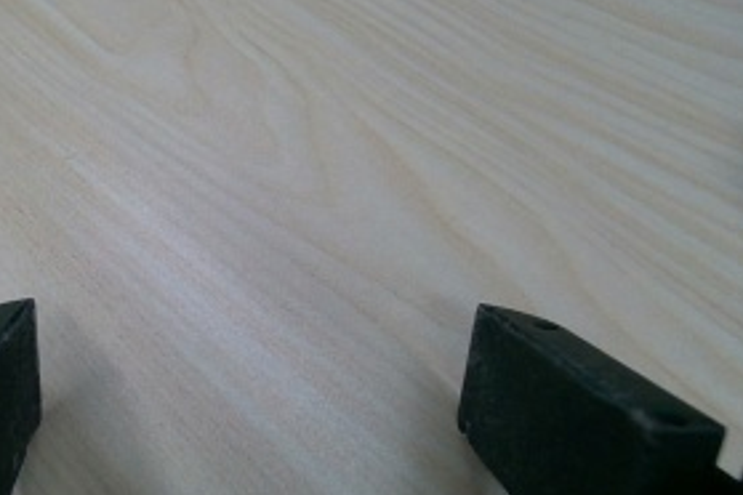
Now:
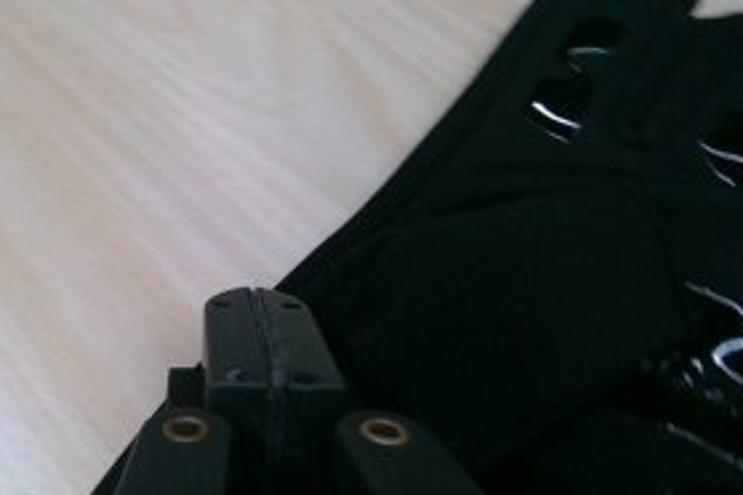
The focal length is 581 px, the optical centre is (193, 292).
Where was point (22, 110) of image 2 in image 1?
[29, 200]
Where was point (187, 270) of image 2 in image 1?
[244, 381]
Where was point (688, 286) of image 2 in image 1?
out of view
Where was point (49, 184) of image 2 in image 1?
[68, 284]
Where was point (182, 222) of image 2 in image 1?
[230, 324]
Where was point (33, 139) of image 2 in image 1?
[44, 232]
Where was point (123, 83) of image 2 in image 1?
[144, 170]
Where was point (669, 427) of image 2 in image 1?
out of view
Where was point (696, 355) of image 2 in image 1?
out of view
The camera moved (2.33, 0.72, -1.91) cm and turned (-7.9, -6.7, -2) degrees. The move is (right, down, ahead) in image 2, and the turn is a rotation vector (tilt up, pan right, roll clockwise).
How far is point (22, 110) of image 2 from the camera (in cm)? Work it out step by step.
Same point in image 1: (29, 200)
Lens distortion: small
Without the rotation = (29, 200) rotated by (7.9, 6.7, 2) degrees = (101, 114)
Disparity in x = 101 − 22 = 79 px
Pixels from centre = 101 − 193 = -92 px
Depth = (focal length × move right − pixels from centre × move ahead) / disparity = (581 × 2.33 − (-92) × (-1.91)) / 79 = (1353.73 − 175.72) / 79 = 1178.01 / 79 = 14.9 cm
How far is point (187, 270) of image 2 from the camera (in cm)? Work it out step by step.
Same point in image 1: (244, 381)
Lens distortion: small
Without the rotation = (244, 381) rotated by (7.9, 6.7, 2) degrees = (311, 304)
Disparity in x = 311 − 187 = 124 px
Pixels from centre = 311 − 193 = 118 px
Depth = (focal length × move right − pixels from centre × move ahead) / disparity = (581 × 2.33 − 118 × (-1.91)) / 124 = (1353.73 − (-225.38)) / 124 = 1579.11 / 124 = 12.7 cm
